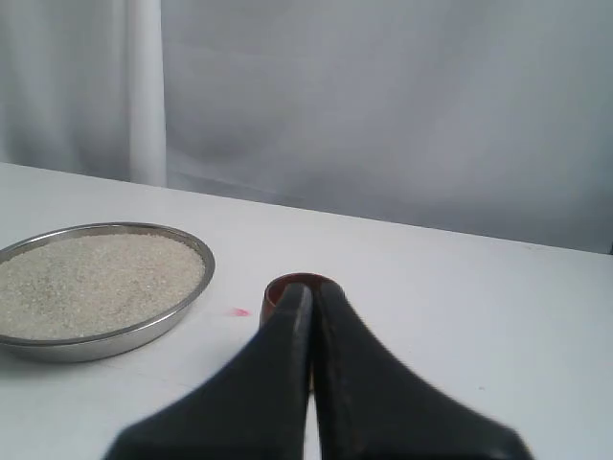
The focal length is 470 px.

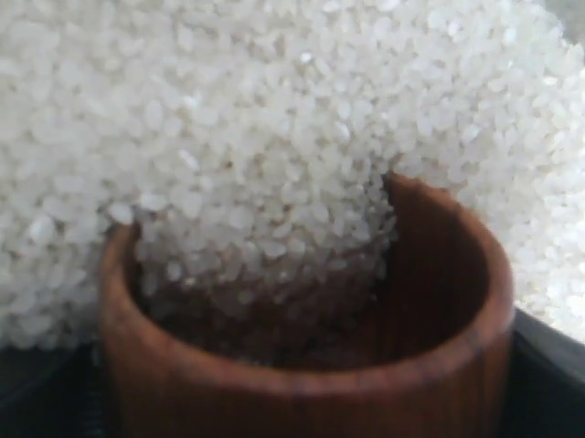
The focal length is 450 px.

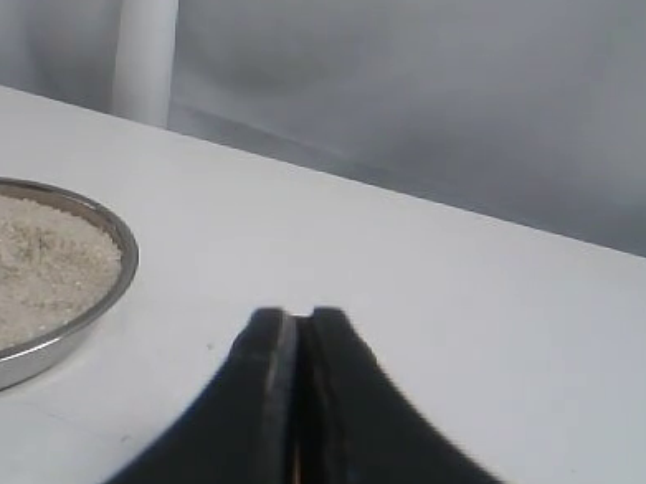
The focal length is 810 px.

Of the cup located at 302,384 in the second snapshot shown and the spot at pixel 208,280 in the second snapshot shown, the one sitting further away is the spot at pixel 208,280 in the second snapshot shown.
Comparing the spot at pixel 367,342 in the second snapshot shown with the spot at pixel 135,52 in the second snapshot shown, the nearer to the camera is the spot at pixel 135,52 in the second snapshot shown.
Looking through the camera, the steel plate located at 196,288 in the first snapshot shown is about 46.2 cm away.
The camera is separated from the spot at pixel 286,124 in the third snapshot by 93.5 cm.
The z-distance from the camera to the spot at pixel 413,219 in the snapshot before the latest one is 9.9 cm.
